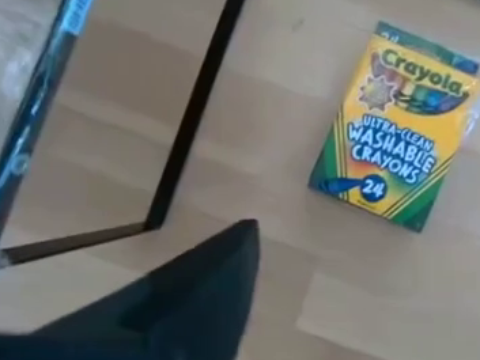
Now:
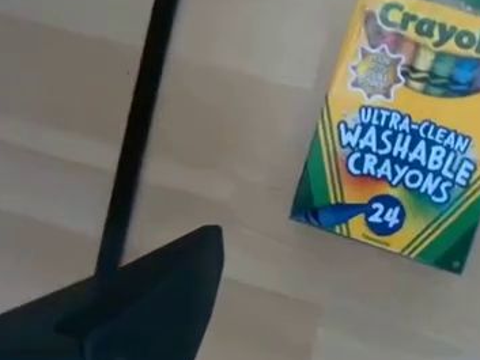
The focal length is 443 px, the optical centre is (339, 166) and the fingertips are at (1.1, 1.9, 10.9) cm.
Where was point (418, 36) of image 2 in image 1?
[405, 72]
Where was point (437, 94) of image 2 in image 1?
[414, 111]
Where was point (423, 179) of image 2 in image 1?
[401, 166]
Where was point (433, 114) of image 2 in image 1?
[411, 124]
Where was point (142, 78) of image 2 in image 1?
[201, 78]
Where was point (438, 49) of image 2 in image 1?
[418, 83]
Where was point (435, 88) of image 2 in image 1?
[414, 108]
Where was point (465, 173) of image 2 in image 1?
[429, 165]
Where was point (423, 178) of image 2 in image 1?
[401, 166]
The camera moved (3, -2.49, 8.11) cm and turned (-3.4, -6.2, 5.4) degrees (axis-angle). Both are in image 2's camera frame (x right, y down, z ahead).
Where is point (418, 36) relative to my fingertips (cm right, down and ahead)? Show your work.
Same point in image 1: (405, 72)
Lens distortion: small
Corrected for the turn = (405, 72) rotated by (3.4, 6.2, -5.4) degrees = (445, 33)
Disparity in x = 445 - 418 = 27 px
Pixels from centre = 445 - 339 = 106 px
Depth = (focal length × move right - pixels from centre × move ahead) / disparity = (443 × 3 - 106 × 8.11) / 27 = (1329 - 859.66) / 27 = 469.34 / 27 = 17.4 cm
Right of the camera = (x - centre x) × depth / focal length = (418 - 339) × 17.4 / 443 = 3.1 cm
Down from the camera = (y - centre y) × depth / focal length = (36 - 166) × 17.4 / 443 = -5.1 cm
Offset = (right, down, depth) - fingertips = (3.1, -5.1, 17.4) - (1.1, 1.9, 10.9) = (2.0, -7.0, 6.5) cm
If I closed now, would that point be between the fingertips? no
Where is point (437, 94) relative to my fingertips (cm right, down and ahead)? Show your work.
Same point in image 1: (414, 111)
Lens distortion: small
Corrected for the turn = (414, 111) rotated by (3.4, 6.2, -5.4) degrees = (458, 73)
Disparity in x = 458 - 437 = 21 px
Pixels from centre = 458 - 339 = 119 px
Depth = (focal length × move right - pixels from centre × move ahead) / disparity = (443 × 3 - 119 × 8.11) / 21 = (1329 - 965.09) / 21 = 363.91 / 21 = 17.3 cm
Right of the camera = (x - centre x) × depth / focal length = (437 - 339) × 17.3 / 443 = 3.8 cm
Down from the camera = (y - centre y) × depth / focal length = (94 - 166) × 17.3 / 443 = -2.8 cm
Offset = (right, down, depth) - fingertips = (3.8, -2.8, 17.3) - (1.1, 1.9, 10.9) = (2.7, -4.7, 6.4) cm
If I closed now, would that point be between the fingertips? no
